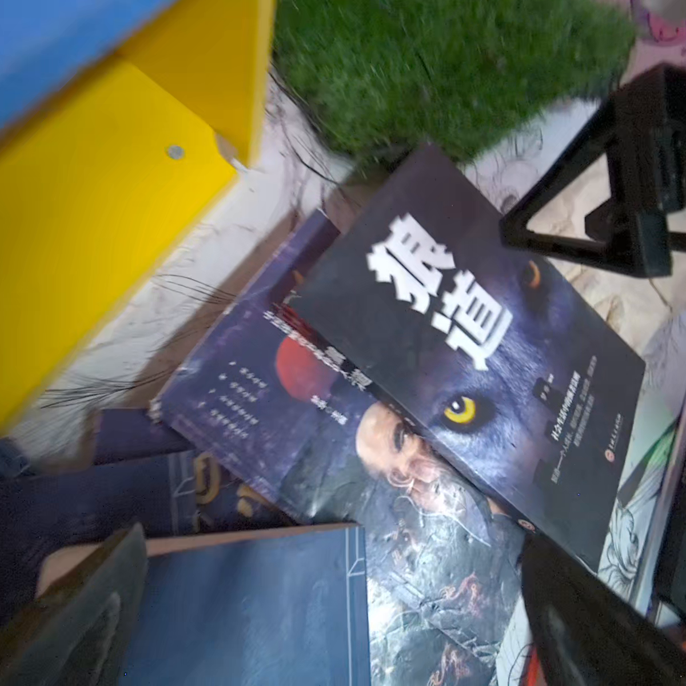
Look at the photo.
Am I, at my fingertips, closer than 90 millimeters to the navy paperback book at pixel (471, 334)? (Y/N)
N
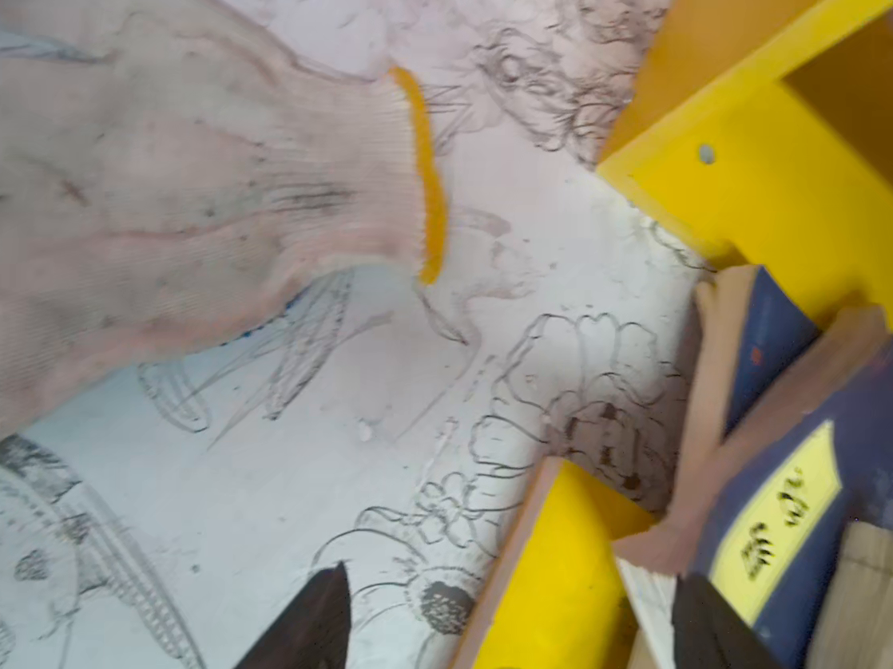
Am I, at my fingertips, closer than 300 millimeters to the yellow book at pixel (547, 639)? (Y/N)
Y
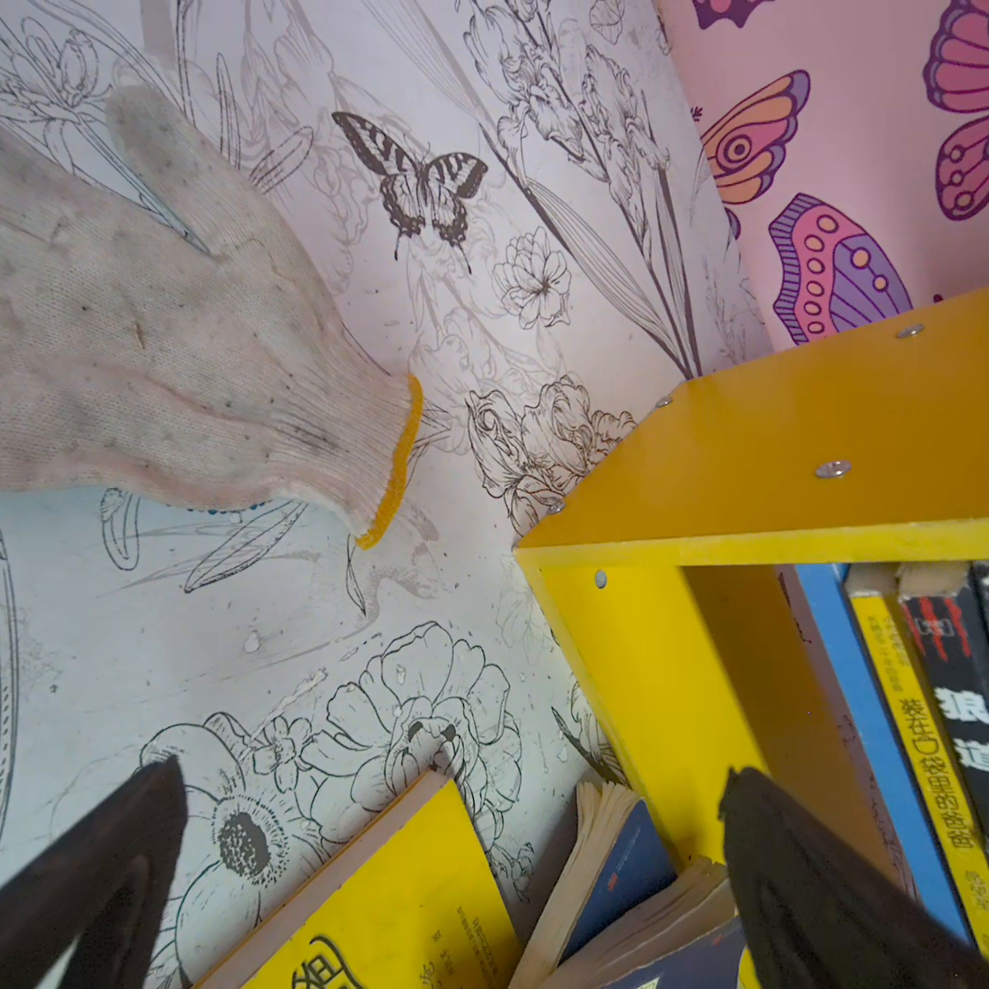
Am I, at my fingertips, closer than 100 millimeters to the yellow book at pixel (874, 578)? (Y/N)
N
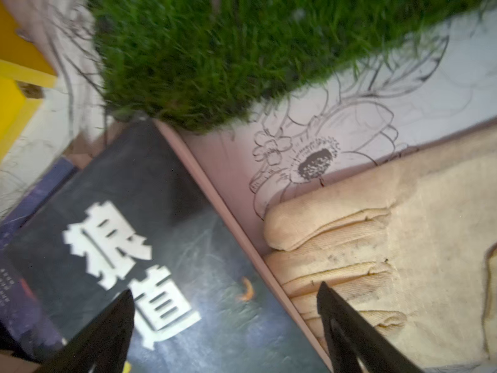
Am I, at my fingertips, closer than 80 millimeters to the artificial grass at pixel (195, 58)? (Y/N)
N
